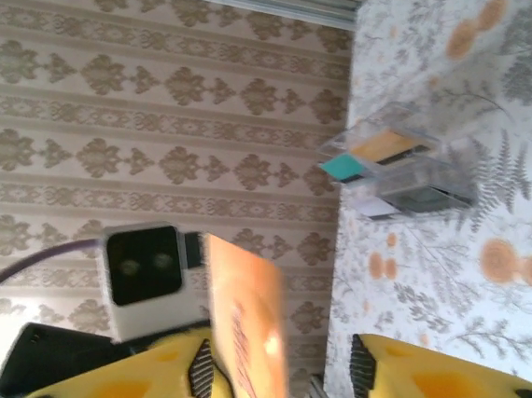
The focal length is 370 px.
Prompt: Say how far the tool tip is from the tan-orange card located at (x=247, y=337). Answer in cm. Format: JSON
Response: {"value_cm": 2.1}

